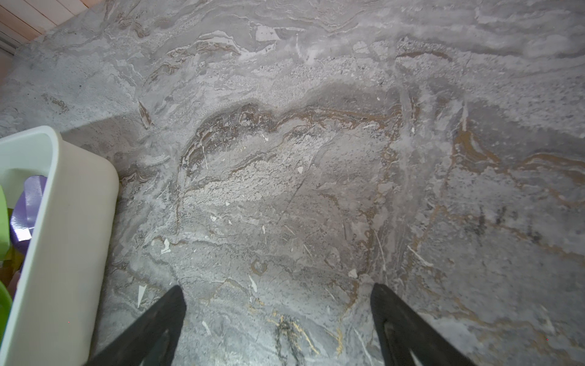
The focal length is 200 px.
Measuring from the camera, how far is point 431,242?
0.462ft

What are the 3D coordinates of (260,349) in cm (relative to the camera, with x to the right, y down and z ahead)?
(-1.6, 12.4, 16.1)

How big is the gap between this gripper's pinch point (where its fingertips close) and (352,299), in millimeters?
80

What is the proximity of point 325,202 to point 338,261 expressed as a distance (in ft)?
0.14

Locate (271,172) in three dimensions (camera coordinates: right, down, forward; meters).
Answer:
(-0.009, -0.008, 0.195)

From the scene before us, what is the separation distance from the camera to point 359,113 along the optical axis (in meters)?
0.18

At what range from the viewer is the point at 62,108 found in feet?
1.16

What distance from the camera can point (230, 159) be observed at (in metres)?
0.21

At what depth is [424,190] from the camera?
0.490 ft

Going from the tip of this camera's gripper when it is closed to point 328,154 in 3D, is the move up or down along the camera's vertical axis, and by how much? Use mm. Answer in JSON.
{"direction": "up", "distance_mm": 72}

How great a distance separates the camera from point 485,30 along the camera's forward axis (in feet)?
0.53

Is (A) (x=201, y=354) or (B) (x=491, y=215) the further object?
(A) (x=201, y=354)

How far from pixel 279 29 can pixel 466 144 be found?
21.0 cm

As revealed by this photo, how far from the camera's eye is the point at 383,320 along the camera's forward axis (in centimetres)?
8.6

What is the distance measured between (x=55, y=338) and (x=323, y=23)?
370 mm

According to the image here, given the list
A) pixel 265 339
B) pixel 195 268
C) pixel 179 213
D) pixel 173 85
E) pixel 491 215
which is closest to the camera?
pixel 491 215

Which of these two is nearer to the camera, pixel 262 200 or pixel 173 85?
pixel 262 200

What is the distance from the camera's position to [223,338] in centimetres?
17.3

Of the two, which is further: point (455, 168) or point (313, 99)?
point (313, 99)

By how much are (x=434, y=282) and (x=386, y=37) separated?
193 mm

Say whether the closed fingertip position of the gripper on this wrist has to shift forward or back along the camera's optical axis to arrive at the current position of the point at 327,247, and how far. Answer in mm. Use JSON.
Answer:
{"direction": "forward", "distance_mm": 67}

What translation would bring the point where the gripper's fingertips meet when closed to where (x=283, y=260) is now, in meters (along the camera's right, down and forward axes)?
(0.001, 0.012, 0.076)

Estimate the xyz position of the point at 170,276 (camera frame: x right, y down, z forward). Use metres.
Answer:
(-0.110, 0.089, 0.203)

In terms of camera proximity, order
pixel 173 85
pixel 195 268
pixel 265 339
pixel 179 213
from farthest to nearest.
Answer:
pixel 173 85, pixel 179 213, pixel 195 268, pixel 265 339

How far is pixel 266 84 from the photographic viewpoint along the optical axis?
220 millimetres

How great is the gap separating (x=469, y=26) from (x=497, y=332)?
8.16 inches

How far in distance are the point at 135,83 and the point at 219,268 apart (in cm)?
28.2
